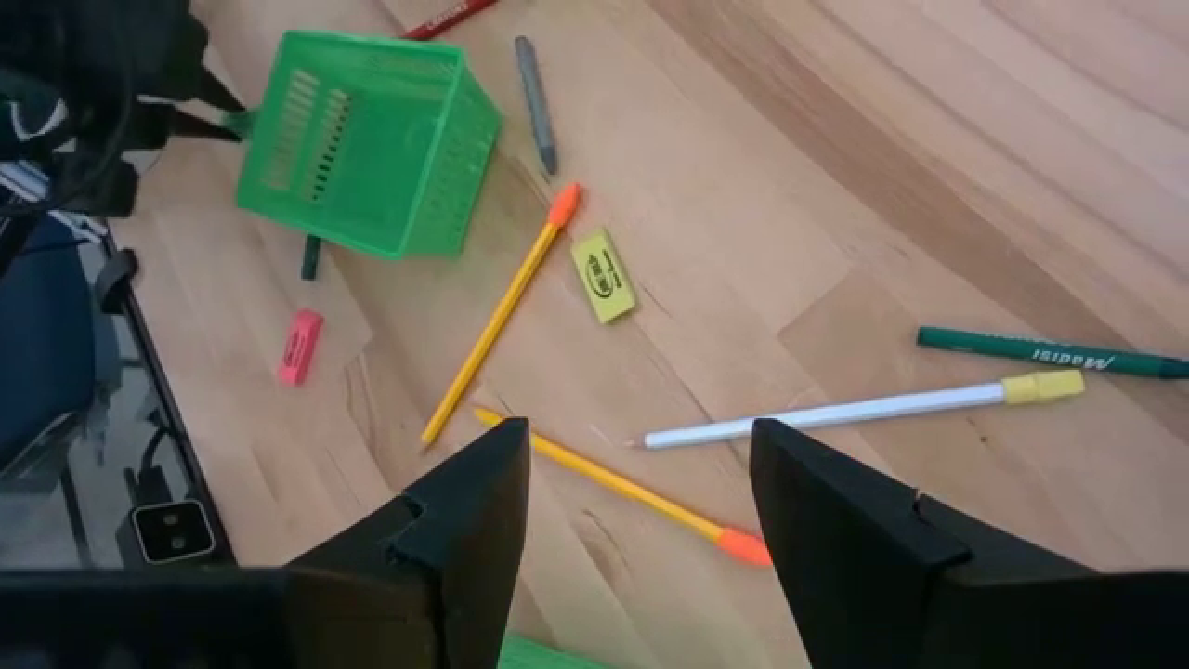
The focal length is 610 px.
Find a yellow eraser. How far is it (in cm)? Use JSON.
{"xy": [597, 259], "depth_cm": 31.1}
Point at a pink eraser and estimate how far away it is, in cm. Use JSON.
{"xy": [307, 318], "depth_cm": 40.7}
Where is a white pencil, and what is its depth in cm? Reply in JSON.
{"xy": [1043, 387], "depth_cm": 22.2}
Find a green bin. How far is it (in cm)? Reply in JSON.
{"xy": [378, 118], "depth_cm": 39.9}
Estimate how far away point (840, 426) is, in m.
0.257
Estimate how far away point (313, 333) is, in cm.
40.5
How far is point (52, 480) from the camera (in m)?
1.350
